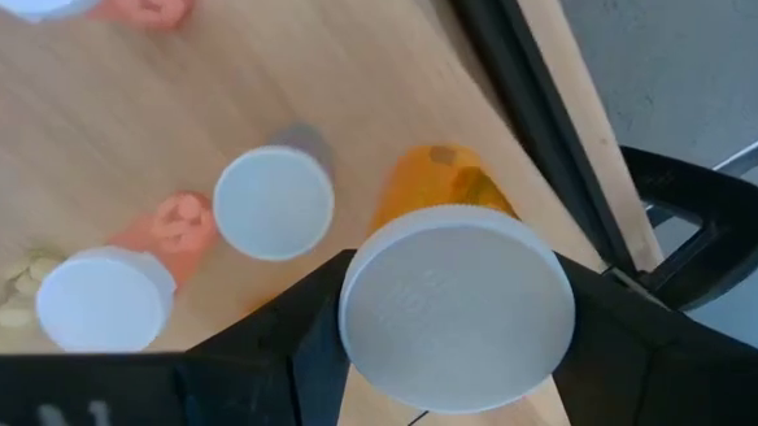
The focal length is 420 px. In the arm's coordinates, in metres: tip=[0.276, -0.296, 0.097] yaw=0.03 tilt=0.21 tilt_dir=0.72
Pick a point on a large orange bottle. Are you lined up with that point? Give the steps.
Large orange bottle: at (439, 239)
Spot straight below the gripper: (441, 265)
Offset right in the image ~ -0.008 m
Offset up in the image ~ 0.017 m
Image right, in the arm's axes = (cos(yaw), sin(yaw)) = (cos(0.03), sin(0.03)) = (1.000, 0.030)
Image up, in the arm's axes = (-sin(yaw), cos(yaw)) = (-0.030, 1.000)
Move = offset right * image right + offset up * image up = -0.008 * (1.000, 0.030) + 0.017 * (-0.030, 1.000) = (-0.009, 0.017) m
Goal = tip + move = (0.276, -0.296) + (-0.009, 0.017) = (0.267, -0.279) m
Distance to move = sqrt((-0.009)**2 + 0.017**2) = 0.019 m
Lined up (within 0.02 m)? 0.019 < 0.02, so yes
